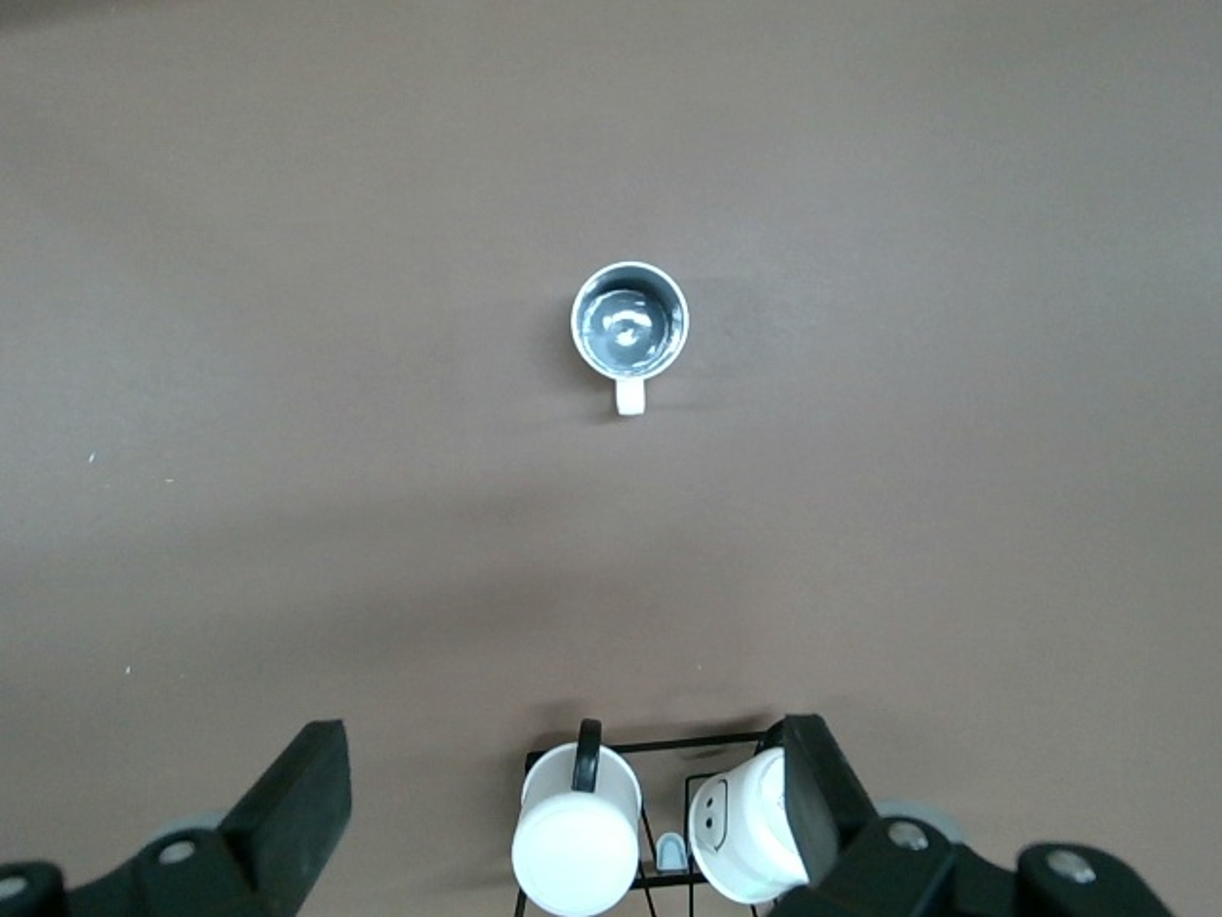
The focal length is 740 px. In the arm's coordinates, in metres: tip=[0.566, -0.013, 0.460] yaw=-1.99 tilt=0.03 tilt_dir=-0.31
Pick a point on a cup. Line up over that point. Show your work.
Cup: pixel (575, 839)
Spot straight below the gripper: (600, 488)
Gap right in the picture ~ -0.017 m
Gap up in the picture ~ -0.222 m
Picture right, in the arm's axes = (cos(yaw), sin(yaw)) = (cos(-1.99), sin(-1.99)) = (-0.407, -0.913)
Picture up, in the arm's axes = (-sin(yaw), cos(yaw)) = (0.913, -0.407)
Move = gap right * picture right + gap up * picture up = -0.017 * (-0.407, -0.913) + (-0.222) * (0.913, -0.407) = (-0.196, 0.106) m
Target = tip + move = (0.566, -0.013) + (-0.196, 0.106) = (0.370, 0.093) m
Length of the move = sqrt((-0.196)**2 + 0.106**2) = 0.223 m
Already lined up (within 0.02 m)? 0.223 >= 0.02, so no
